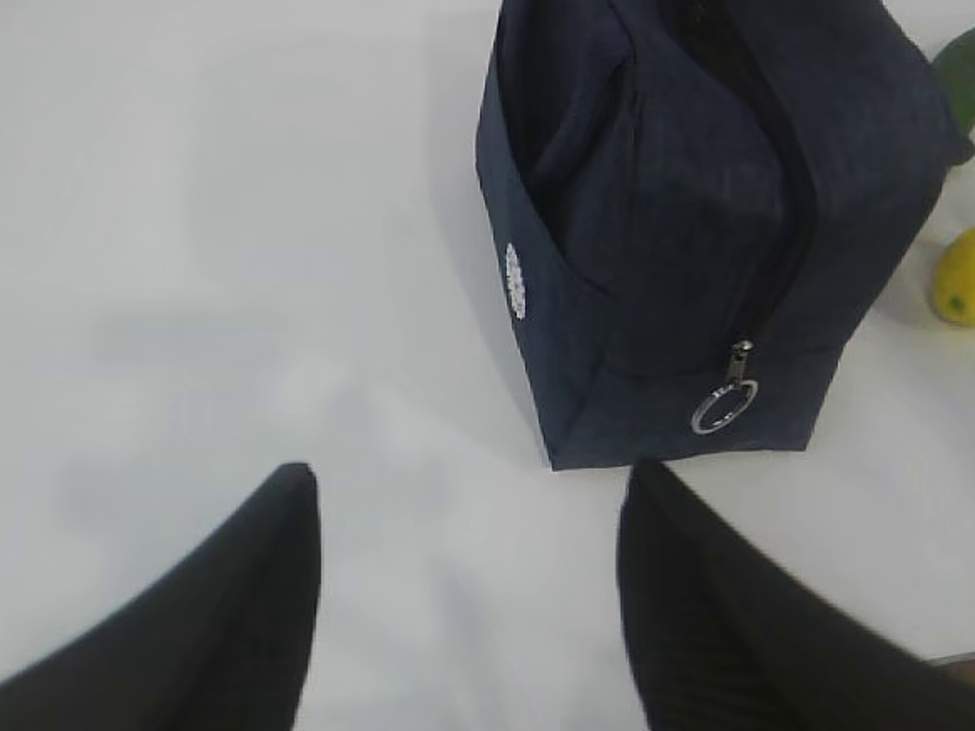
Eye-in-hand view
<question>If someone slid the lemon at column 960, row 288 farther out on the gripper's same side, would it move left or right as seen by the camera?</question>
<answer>Right.</answer>
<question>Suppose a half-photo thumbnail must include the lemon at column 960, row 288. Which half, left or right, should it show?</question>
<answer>Right.</answer>
